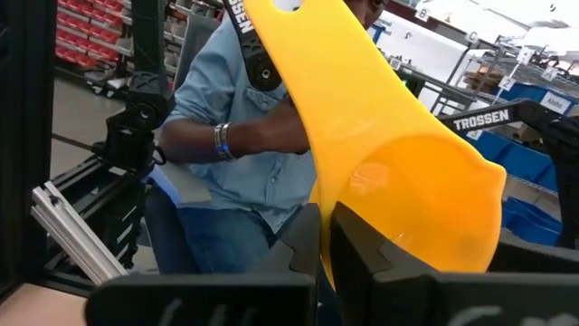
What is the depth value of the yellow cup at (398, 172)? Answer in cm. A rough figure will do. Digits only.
12

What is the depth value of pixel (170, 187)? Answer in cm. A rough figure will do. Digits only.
64

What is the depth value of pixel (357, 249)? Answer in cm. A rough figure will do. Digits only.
7

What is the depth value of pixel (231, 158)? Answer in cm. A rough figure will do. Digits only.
58

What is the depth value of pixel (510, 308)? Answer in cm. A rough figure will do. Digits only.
4

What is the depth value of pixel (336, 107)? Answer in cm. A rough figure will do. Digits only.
10

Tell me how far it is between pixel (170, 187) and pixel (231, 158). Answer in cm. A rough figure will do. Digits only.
17

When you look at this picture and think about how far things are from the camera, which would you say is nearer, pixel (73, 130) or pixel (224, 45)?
pixel (224, 45)

